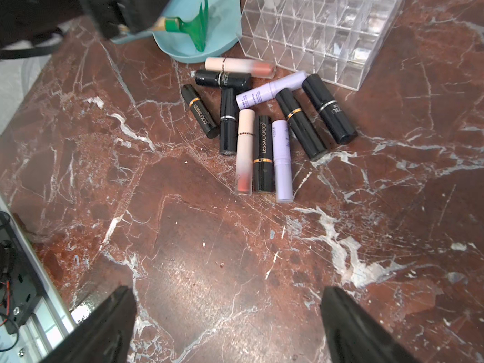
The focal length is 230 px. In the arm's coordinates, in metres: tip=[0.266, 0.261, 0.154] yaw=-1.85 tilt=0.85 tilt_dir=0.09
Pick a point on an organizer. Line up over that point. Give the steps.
Organizer: at (334, 26)
Spot straight below the gripper: (285, 267)
Gap right in the image: about 0.071 m
Gap up in the image: about 0.228 m
Image right, in the arm's axes = (cos(yaw), sin(yaw)) = (cos(-1.85), sin(-1.85)) = (-0.276, -0.961)
Image up, in the arm's axes = (-sin(yaw), cos(yaw)) = (0.961, -0.276)
Move = gap right * image right + gap up * image up = 0.071 * (-0.276, -0.961) + 0.228 * (0.961, -0.276) = (0.200, -0.131) m
Goal = tip + move = (0.266, 0.261) + (0.200, -0.131) = (0.466, 0.130) m
Distance to move = sqrt(0.200^2 + (-0.131)^2) = 0.239 m
Lined up before moving (within 0.02 m)? 0.239 >= 0.02, so no
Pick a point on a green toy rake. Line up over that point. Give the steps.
Green toy rake: at (193, 26)
Spot straight below the gripper: (285, 267)
Gap right in the image: about -0.109 m
Gap up in the image: about 0.300 m
Image right, in the arm's axes = (cos(yaw), sin(yaw)) = (cos(-1.85), sin(-1.85)) = (-0.276, -0.961)
Image up, in the arm's axes = (-sin(yaw), cos(yaw)) = (0.961, -0.276)
Move = gap right * image right + gap up * image up = -0.109 * (-0.276, -0.961) + 0.300 * (0.961, -0.276) = (0.318, 0.022) m
Goal = tip + move = (0.266, 0.261) + (0.318, 0.022) = (0.584, 0.283) m
Distance to move = sqrt(0.318^2 + 0.022^2) = 0.319 m
Lined up before moving (within 0.02 m)? 0.319 >= 0.02, so no
